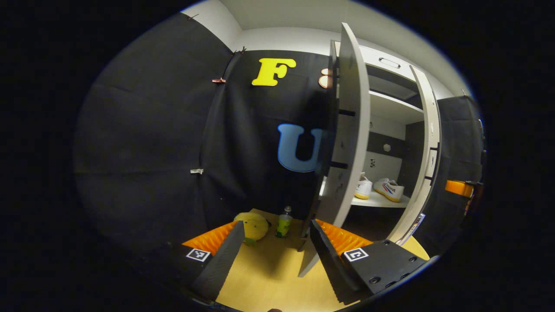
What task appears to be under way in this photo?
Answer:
Opening or closing a cabinet
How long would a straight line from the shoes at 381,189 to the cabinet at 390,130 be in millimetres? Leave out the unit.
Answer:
407
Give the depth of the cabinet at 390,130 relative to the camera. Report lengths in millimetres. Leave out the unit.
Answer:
593
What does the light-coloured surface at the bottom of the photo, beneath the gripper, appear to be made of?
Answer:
Wood or wood-effect board
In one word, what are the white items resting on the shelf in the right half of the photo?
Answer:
Shoes
